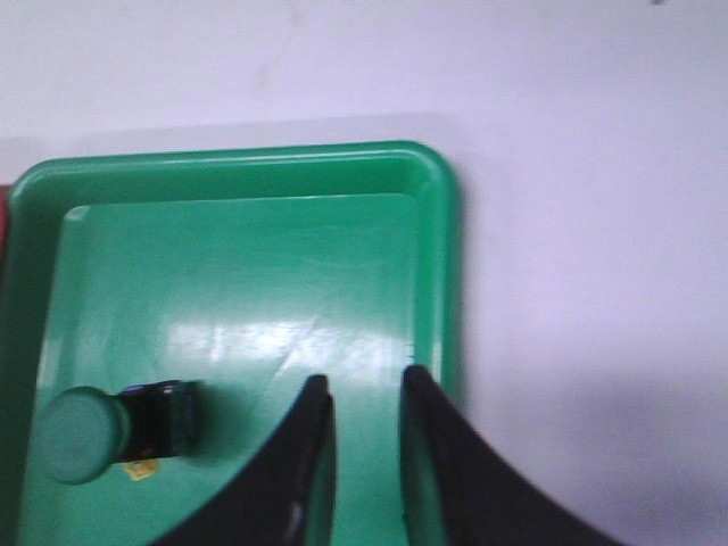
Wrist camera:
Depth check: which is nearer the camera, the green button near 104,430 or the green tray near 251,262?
the green button
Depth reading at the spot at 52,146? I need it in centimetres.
35.2 centimeters
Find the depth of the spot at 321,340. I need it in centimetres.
29.6 centimeters
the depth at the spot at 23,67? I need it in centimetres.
36.9 centimeters
